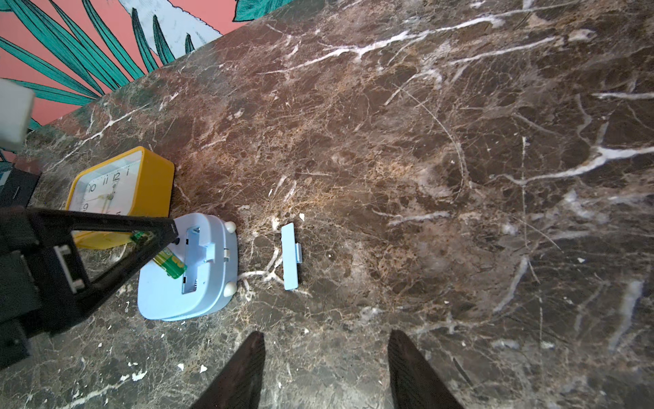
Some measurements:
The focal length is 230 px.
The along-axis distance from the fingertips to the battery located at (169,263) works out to 0.091 m.
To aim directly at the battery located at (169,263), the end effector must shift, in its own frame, down.
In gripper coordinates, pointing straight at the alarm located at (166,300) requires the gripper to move down.
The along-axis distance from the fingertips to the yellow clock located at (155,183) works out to 0.209 m.
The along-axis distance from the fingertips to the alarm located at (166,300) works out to 0.088 m.
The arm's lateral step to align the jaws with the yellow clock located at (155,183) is 0.216 m to the left.
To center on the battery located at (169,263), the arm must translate left.
